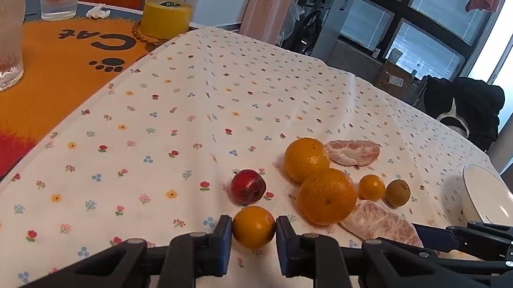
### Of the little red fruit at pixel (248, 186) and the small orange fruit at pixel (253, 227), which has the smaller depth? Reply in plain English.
When the little red fruit at pixel (248, 186) and the small orange fruit at pixel (253, 227) are compared by distance to the camera, the closer is the small orange fruit.

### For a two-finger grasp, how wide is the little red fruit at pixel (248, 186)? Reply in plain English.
To grasp the little red fruit at pixel (248, 186), the gripper must open about 1.0 inches.

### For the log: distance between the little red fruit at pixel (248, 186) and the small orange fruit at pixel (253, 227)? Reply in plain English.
A straight line from the little red fruit at pixel (248, 186) to the small orange fruit at pixel (253, 227) would be 2.1 inches long.

